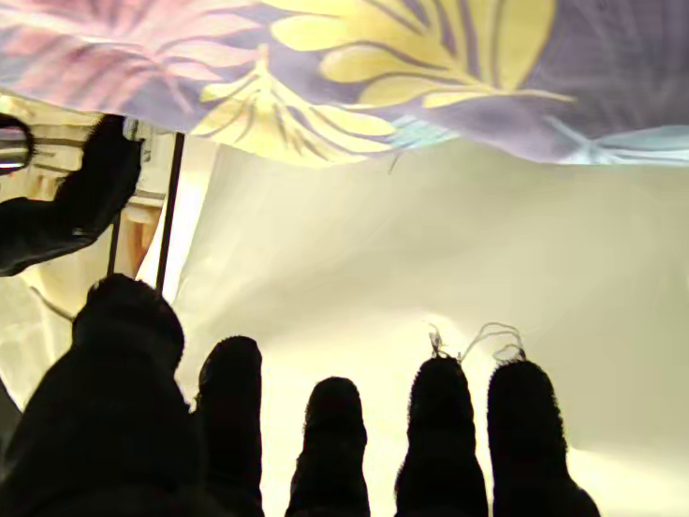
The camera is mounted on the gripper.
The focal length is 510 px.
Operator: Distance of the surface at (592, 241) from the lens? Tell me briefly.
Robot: The depth of the surface at (592, 241) is 604 mm.
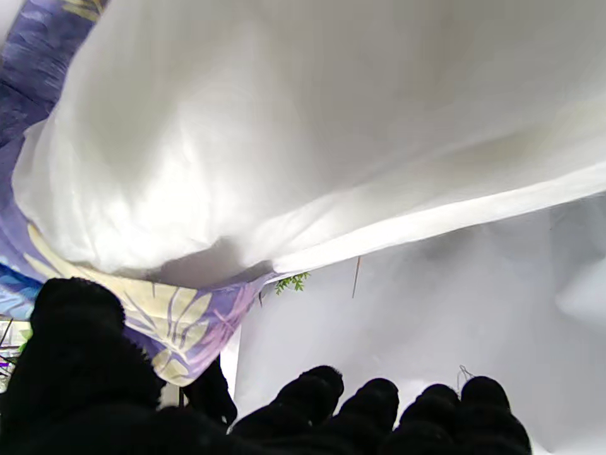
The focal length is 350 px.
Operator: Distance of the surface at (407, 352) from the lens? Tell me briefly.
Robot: The depth of the surface at (407, 352) is 629 mm.
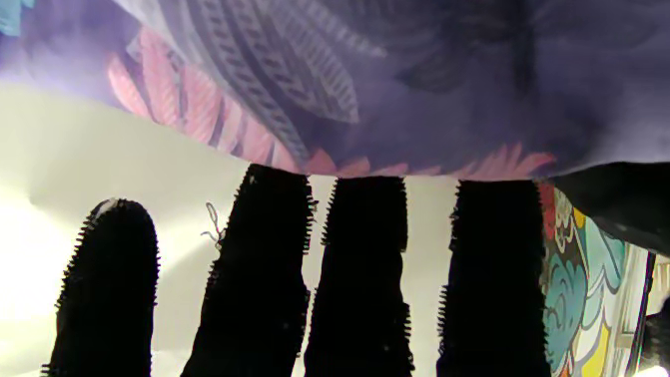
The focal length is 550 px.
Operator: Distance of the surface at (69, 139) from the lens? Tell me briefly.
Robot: The depth of the surface at (69, 139) is 603 mm.
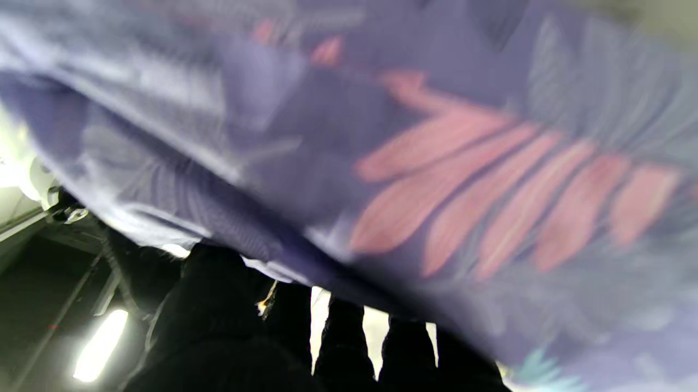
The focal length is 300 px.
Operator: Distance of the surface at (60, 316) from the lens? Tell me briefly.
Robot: The depth of the surface at (60, 316) is 3012 mm.
